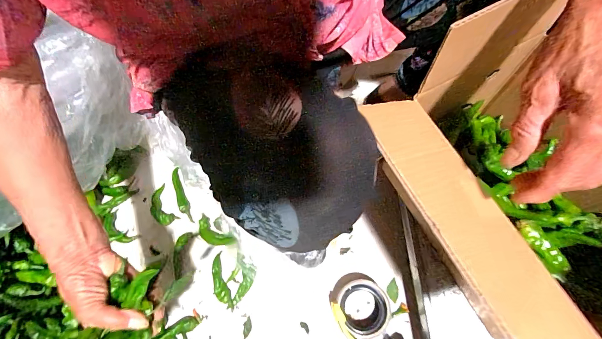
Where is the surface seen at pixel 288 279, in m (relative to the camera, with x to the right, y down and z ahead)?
(-0.022, 0.201, 0.566)

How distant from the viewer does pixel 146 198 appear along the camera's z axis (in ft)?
2.137

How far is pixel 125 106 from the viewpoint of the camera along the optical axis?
2.038 feet

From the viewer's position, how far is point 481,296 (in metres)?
0.224

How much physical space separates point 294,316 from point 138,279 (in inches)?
11.66

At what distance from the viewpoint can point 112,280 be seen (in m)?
0.370

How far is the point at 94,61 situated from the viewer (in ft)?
1.837

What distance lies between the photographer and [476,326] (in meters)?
0.443

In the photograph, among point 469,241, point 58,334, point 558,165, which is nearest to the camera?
point 558,165

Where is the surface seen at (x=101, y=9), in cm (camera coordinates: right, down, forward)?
(-15.9, -12.7, 24.6)

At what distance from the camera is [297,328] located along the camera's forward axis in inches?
21.07

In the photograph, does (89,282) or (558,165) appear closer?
(558,165)

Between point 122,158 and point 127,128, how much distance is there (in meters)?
0.084

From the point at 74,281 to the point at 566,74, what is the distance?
482mm

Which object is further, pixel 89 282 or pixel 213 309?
pixel 213 309

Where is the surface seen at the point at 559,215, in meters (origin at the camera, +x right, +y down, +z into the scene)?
(0.307, 0.054, 0.368)

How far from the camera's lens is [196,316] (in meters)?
0.554

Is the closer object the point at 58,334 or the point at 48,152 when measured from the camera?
the point at 48,152

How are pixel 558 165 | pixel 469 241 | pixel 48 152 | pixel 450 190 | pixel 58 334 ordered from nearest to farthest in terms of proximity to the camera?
pixel 558 165 → pixel 469 241 → pixel 450 190 → pixel 48 152 → pixel 58 334

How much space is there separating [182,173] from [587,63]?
643 mm

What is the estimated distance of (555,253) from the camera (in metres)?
0.356

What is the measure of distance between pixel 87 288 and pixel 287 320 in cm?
32.1

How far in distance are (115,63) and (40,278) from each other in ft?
1.315
